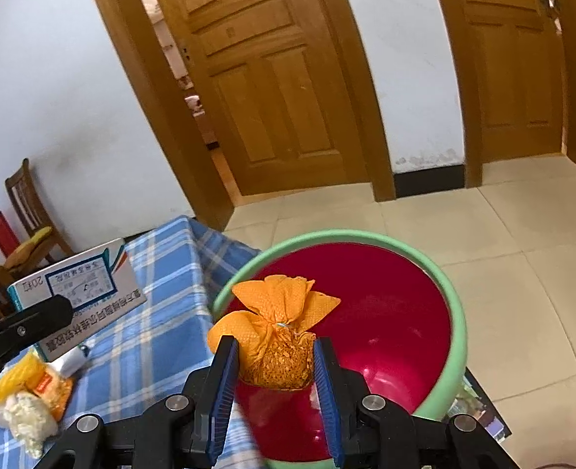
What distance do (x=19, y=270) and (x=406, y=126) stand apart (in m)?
2.085

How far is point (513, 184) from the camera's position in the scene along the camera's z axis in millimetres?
1162

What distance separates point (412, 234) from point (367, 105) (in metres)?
0.541

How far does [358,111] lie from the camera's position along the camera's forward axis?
46.18 inches

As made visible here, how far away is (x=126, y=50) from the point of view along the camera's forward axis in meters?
1.035

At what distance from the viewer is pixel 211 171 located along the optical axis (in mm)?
1581

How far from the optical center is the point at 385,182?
4.285 feet

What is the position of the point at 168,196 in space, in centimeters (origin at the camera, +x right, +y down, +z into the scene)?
(-61.8, -20.8, 149.6)

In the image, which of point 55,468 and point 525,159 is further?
point 525,159

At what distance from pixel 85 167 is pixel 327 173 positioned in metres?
1.347

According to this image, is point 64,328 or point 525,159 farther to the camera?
point 525,159

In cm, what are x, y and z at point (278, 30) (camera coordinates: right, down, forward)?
(-3.7, -95.6, 118.9)

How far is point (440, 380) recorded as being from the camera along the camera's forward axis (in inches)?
6.25

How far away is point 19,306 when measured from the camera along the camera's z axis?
0.375 feet

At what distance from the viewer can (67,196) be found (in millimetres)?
1529

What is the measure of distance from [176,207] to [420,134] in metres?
1.237

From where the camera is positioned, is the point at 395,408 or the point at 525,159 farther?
the point at 525,159

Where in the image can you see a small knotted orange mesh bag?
(278, 328)
